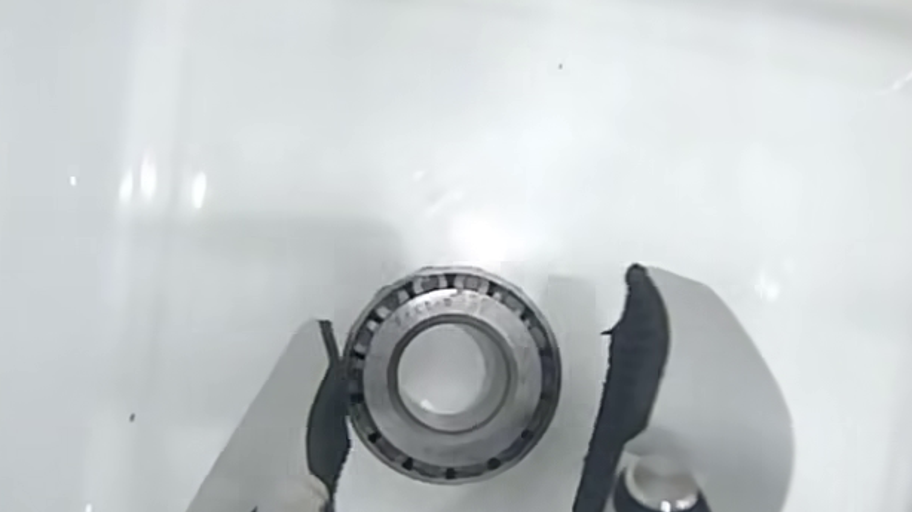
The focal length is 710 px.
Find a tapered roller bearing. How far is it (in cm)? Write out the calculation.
Position in the image: (450, 382)
Edges: (449, 269), (459, 482)
Apparent span = sqrt((459 - 449)^2 + (482 - 269)^2) = 213 px
Real span: about 3.9 cm
Distance = focal length * real span / apparent span = 710 * 3.9 / 213 = 13.0 cm
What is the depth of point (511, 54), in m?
0.133
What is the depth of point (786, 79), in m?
0.136
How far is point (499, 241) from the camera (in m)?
0.136
